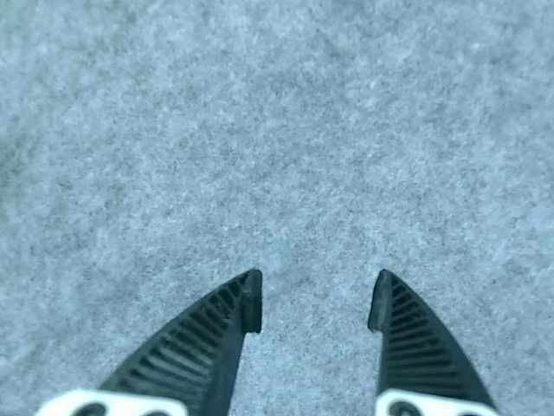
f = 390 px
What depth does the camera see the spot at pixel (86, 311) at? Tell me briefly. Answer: 175 millimeters.
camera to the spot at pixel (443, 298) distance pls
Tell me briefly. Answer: Maybe 165 millimeters.
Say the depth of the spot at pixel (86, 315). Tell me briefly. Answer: Somewhere near 175 millimeters.
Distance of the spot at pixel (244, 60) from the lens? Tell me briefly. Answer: 158 millimeters or so.
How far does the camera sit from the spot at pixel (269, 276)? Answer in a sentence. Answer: Its depth is about 168 millimeters.
